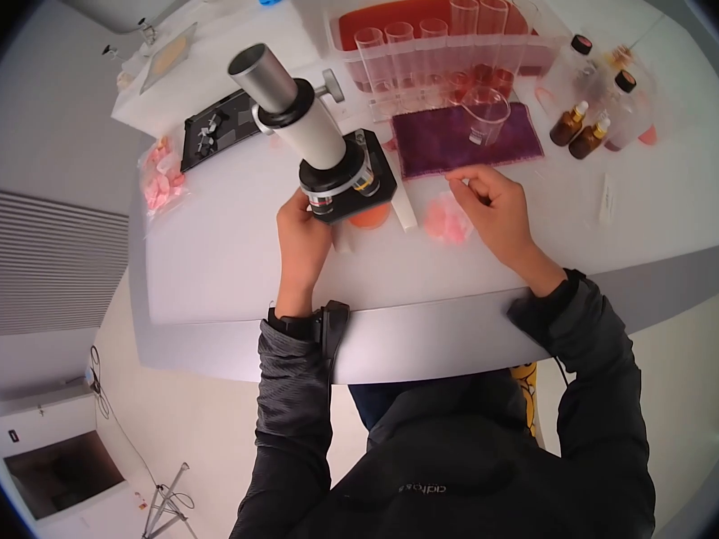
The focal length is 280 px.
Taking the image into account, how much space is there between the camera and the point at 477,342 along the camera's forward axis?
0.425 metres

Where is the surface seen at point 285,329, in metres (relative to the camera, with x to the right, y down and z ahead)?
(-0.081, 0.066, 0.294)

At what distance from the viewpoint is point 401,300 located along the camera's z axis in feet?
1.092

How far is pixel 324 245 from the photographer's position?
294 mm

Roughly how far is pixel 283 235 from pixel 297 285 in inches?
2.19

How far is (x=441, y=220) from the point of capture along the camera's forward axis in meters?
0.335

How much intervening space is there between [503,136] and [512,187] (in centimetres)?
12.9

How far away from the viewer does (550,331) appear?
0.847 ft

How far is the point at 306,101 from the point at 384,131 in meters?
0.251

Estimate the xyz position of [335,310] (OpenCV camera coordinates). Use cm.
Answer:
(-2.7, 4.7, 31.4)

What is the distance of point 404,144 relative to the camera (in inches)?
13.46

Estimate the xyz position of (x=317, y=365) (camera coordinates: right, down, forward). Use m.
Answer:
(-0.051, 0.116, 0.319)

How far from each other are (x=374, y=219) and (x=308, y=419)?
275 millimetres

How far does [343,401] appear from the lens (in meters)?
0.607

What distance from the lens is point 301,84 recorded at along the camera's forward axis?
139mm

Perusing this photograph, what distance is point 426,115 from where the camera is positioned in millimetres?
334

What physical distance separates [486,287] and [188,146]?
58.4 cm

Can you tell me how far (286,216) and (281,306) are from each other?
100 millimetres
